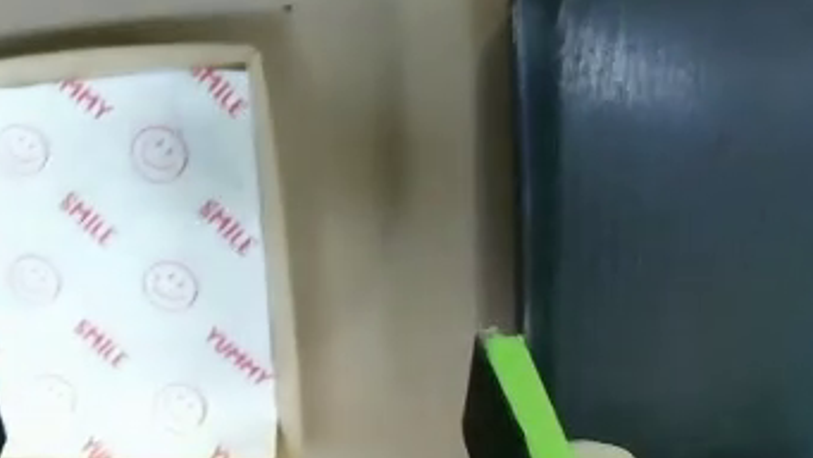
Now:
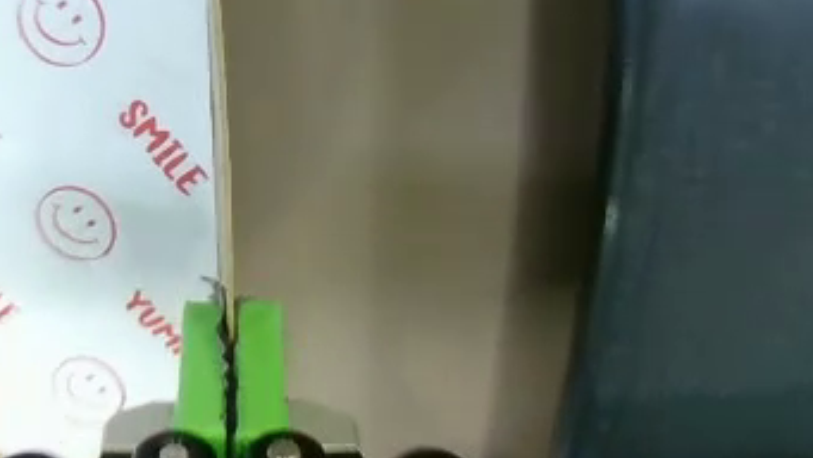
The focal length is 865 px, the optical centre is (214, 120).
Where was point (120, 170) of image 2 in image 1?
[200, 246]
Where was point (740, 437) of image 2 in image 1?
[675, 432]
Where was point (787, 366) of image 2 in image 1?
[703, 372]
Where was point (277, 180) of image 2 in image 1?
[314, 255]
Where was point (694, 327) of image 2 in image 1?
[620, 344]
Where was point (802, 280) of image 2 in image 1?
[700, 304]
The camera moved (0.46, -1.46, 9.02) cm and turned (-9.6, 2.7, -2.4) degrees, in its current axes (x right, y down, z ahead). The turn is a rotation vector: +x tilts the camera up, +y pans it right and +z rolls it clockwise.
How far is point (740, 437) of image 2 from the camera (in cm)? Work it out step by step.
Same point in image 1: (675, 432)
Lens distortion: too large to triangulate
Depth by eye ≈ 18.8 cm
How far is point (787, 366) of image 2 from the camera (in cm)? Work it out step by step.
Same point in image 1: (703, 372)
Lens distortion: too large to triangulate
Depth by eye ≈ 18.0 cm
